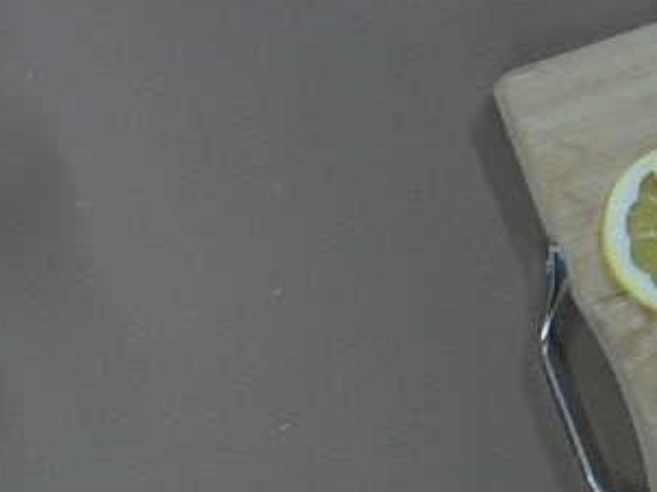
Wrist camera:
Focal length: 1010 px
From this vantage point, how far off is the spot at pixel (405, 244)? Approx. 0.364 m
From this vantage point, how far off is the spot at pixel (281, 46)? Approx. 0.371 m
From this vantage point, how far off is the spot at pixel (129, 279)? Approx. 0.361 m
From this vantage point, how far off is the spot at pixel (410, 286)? Approx. 0.362 m
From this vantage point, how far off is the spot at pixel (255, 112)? Approx. 0.369 m
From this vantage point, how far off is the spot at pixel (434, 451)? Approx. 0.356 m
